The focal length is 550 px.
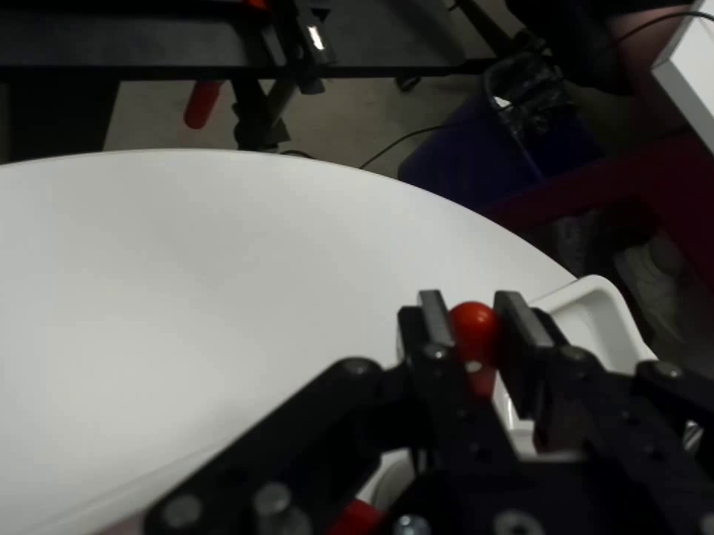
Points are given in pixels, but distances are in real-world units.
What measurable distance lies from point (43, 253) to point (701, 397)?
0.266m

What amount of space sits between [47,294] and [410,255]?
0.215 metres

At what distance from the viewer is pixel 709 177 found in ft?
2.575

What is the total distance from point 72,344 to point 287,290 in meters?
0.113

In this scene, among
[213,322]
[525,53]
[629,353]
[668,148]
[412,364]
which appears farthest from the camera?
[525,53]

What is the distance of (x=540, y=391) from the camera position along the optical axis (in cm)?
13.5

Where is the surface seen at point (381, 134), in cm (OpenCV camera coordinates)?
(6.7, -35.7, 145.5)

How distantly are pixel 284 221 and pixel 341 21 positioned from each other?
0.551 ft

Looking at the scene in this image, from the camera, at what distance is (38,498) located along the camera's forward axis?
0.228m

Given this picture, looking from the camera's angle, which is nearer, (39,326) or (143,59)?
(39,326)

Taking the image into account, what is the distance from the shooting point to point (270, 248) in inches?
12.63

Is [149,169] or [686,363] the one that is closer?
[149,169]

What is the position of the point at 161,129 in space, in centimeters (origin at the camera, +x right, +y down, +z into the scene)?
(-39.4, -27.9, 110.9)

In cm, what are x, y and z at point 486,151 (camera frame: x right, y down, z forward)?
(28.0, -25.0, 117.0)

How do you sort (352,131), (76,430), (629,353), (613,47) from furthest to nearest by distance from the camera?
(352,131), (613,47), (629,353), (76,430)

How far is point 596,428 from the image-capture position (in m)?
0.098

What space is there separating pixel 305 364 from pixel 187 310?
0.233 feet

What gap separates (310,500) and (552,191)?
92.2cm

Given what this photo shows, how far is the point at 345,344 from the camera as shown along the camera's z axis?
12.75 inches

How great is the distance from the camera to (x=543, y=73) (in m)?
1.207

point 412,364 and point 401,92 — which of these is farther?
point 401,92

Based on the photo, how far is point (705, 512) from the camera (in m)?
0.074

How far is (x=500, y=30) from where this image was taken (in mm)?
1553
